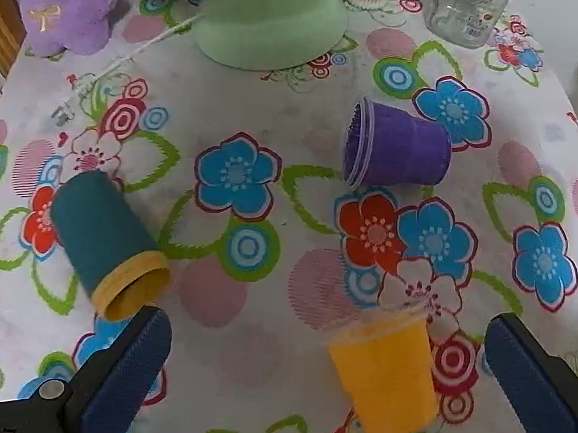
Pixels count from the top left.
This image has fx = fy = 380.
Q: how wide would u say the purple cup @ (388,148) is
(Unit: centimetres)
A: Around 5.8cm, I'd say.
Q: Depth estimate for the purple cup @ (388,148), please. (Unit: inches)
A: Its depth is about 10.6in.
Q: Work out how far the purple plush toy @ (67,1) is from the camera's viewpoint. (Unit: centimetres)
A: Roughly 29.5cm.
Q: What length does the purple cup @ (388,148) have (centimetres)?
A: Approximately 8.7cm.
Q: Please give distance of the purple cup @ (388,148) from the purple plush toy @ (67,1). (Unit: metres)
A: About 0.370m apart.
